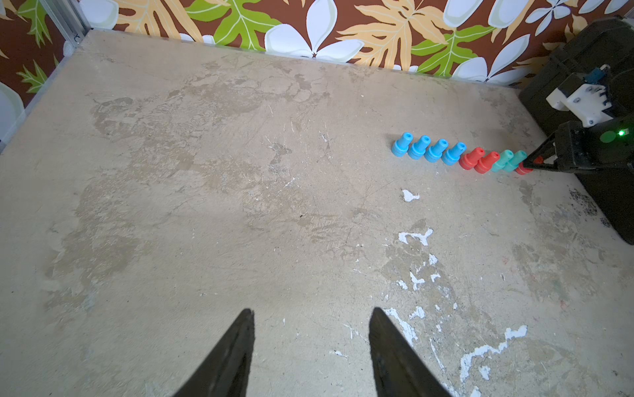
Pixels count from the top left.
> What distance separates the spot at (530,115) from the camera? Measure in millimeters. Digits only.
558
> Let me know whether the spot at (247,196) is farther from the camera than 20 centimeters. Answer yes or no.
yes
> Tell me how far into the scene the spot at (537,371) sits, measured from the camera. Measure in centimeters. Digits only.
27.5
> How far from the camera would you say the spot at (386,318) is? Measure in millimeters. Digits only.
85
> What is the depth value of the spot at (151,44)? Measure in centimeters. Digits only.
42.3
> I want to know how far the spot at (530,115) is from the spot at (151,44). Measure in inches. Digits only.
34.3
